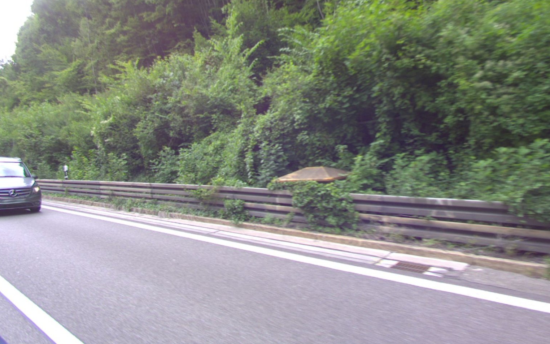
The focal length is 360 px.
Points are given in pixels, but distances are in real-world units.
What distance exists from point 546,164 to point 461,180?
1834mm

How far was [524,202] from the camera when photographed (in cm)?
493

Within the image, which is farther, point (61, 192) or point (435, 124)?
point (61, 192)

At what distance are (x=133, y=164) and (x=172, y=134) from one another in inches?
141

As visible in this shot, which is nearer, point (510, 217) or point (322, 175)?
point (510, 217)

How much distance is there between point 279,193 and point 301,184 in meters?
0.65

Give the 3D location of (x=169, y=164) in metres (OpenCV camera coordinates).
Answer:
(-3.87, -0.27, 13.26)

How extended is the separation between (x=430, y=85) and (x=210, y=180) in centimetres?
693

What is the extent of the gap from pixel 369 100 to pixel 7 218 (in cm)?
1156

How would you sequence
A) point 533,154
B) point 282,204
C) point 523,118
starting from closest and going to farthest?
point 533,154 → point 523,118 → point 282,204

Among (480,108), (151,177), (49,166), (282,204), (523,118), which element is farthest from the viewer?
(49,166)

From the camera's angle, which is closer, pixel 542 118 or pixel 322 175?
pixel 542 118

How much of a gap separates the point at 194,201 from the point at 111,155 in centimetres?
868

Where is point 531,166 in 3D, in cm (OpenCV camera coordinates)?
(391, -8, 543)

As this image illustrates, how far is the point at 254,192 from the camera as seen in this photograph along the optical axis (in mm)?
8470

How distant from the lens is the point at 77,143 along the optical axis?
2031cm

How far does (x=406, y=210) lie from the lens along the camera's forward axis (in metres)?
6.09

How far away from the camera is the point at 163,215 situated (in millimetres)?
10518

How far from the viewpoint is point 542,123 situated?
19.1 feet

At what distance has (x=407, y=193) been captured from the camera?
6.38 metres

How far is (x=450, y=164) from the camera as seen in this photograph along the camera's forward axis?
23.2ft

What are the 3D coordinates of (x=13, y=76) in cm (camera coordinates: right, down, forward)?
(-4061, -1441, 5611)

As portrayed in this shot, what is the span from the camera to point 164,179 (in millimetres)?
13220
